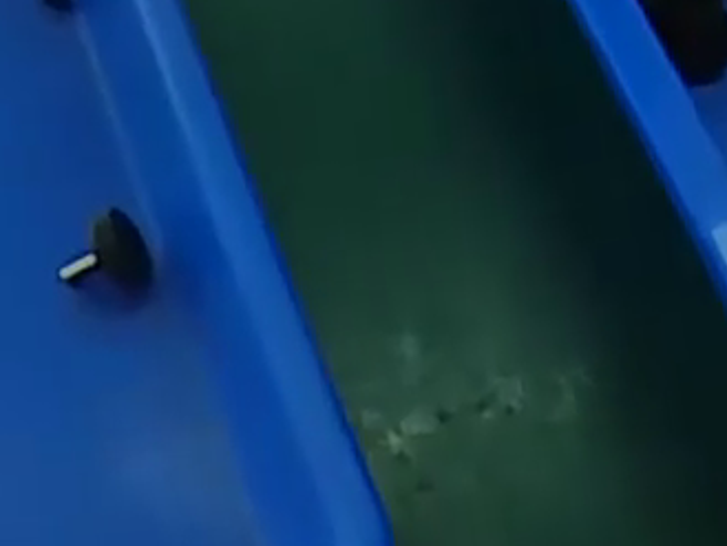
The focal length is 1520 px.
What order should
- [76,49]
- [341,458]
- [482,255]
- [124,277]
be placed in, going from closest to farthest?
[341,458] < [124,277] < [76,49] < [482,255]

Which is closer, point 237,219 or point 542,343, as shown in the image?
point 237,219

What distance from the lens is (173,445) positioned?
1.040ft

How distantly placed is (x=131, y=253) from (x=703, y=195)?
4.54 inches

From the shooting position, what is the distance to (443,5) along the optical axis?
417 millimetres

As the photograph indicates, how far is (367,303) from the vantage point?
1.298ft

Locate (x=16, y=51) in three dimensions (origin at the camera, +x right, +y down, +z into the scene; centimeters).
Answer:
(-8.1, -5.1, 34.9)

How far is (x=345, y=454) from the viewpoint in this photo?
281 mm

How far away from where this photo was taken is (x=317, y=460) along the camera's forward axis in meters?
0.282

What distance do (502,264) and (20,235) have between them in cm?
12.1

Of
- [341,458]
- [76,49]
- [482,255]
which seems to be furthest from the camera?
[482,255]

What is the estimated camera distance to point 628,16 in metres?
0.309

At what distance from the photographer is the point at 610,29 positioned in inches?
12.18

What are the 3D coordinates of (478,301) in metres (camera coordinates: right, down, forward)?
(0.029, 0.007, 0.386)

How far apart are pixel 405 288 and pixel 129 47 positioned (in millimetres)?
102

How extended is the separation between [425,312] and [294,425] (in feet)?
0.363

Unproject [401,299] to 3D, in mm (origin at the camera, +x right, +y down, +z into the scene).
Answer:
(10, 7, 394)

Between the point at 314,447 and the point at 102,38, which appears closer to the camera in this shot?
the point at 314,447

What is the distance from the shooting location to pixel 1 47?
349 mm

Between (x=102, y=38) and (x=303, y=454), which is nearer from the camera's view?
(x=303, y=454)

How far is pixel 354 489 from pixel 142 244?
0.243 ft

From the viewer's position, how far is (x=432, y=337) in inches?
15.29
